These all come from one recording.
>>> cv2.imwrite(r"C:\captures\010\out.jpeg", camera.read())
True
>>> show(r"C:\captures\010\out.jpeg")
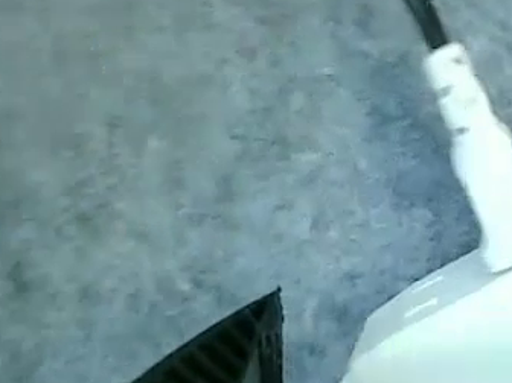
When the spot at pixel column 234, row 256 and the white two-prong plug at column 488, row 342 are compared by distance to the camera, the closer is the white two-prong plug at column 488, row 342.
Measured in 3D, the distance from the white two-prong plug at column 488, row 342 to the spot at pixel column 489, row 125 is 3.6 cm.
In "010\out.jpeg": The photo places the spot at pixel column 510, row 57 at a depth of 13.0 cm.
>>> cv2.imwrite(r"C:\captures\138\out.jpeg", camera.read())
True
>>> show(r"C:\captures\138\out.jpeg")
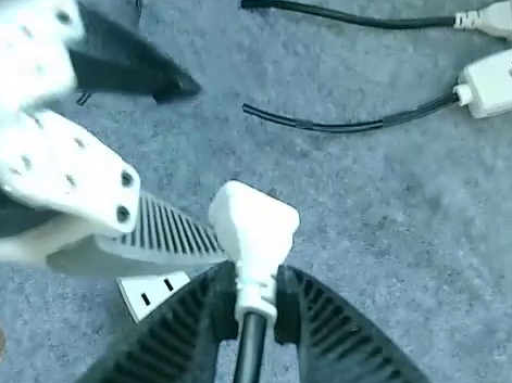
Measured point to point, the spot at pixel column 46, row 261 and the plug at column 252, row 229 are 5.7 cm apart.
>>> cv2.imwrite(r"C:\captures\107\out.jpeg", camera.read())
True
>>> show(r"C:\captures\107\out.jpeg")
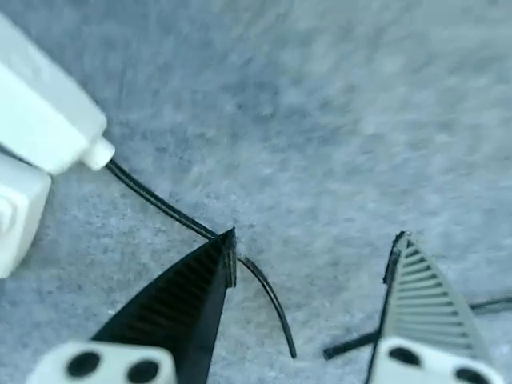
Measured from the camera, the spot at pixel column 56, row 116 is 10.8 cm away.
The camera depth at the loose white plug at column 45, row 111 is 10.6 cm.
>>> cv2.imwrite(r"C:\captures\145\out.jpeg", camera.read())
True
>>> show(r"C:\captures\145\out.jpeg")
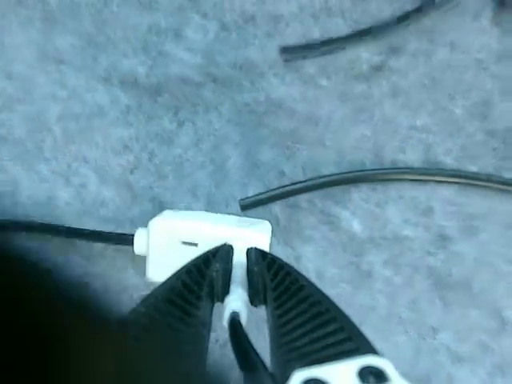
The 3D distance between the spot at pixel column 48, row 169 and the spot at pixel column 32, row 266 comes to 4.5 cm.
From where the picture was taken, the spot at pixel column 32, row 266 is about 15.6 cm away.
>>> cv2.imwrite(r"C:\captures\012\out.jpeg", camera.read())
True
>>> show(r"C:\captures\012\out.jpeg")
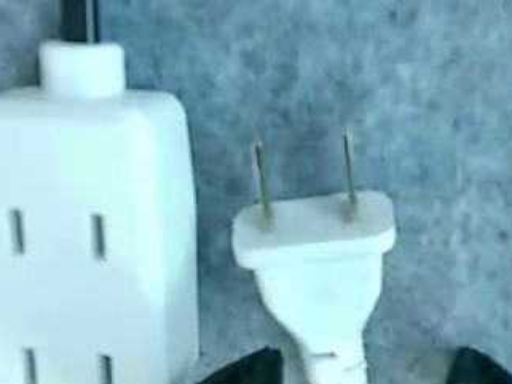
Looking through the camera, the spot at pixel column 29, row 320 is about 12.2 cm away.
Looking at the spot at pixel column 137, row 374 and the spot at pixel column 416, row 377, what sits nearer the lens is the spot at pixel column 137, row 374.
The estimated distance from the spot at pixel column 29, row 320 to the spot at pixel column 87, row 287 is 1.3 cm.
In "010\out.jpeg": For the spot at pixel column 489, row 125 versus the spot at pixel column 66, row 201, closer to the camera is the spot at pixel column 489, row 125.
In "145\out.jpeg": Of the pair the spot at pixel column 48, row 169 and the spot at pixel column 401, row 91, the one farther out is the spot at pixel column 48, row 169.
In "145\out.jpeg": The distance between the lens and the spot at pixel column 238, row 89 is 13.0 cm.
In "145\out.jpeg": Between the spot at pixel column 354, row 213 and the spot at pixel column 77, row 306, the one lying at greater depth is the spot at pixel column 77, row 306.
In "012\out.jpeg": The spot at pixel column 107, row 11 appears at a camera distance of 12.4 cm.
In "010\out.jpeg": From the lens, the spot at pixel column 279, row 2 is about 14.1 cm away.
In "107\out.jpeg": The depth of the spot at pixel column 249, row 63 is 12.4 cm.
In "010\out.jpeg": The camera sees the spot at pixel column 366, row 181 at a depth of 14.3 cm.
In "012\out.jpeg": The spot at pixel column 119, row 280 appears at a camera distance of 11.6 cm.
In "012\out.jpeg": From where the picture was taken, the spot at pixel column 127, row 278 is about 11.5 cm away.
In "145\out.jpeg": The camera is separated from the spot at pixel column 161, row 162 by 14.0 cm.
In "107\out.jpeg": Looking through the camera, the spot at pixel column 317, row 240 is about 15.8 cm away.
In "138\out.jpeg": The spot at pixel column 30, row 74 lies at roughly 12.1 cm from the camera.
